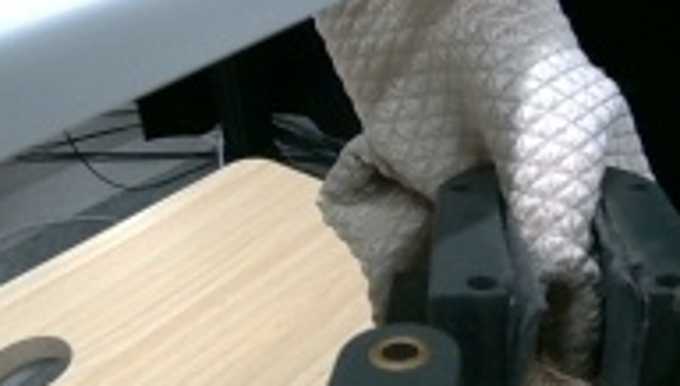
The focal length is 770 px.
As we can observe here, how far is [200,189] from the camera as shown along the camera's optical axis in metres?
0.644

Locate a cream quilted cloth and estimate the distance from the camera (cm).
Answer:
(511,86), 9.6 cm

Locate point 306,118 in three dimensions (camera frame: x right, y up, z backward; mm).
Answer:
(-64, 157, -1656)

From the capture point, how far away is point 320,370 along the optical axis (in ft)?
1.498

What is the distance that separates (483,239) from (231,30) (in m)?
0.040

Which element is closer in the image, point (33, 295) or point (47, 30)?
point (47, 30)

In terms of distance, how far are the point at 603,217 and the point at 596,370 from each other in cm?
1.9

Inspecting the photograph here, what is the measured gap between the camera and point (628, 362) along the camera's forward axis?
7.7 cm

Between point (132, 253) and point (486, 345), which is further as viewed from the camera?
point (132, 253)

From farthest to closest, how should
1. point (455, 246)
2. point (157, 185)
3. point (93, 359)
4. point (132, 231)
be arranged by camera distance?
1. point (157, 185)
2. point (132, 231)
3. point (93, 359)
4. point (455, 246)

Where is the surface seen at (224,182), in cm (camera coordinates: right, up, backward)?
(-8.9, 0.9, -64.8)

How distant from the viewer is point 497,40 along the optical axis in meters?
0.098

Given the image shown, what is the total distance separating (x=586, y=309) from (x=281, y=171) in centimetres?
57.0

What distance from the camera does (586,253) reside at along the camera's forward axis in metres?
0.090

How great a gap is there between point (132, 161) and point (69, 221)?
0.244 metres

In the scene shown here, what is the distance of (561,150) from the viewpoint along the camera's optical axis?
93 mm

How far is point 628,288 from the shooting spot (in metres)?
0.077

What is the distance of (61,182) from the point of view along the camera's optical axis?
6.534 ft
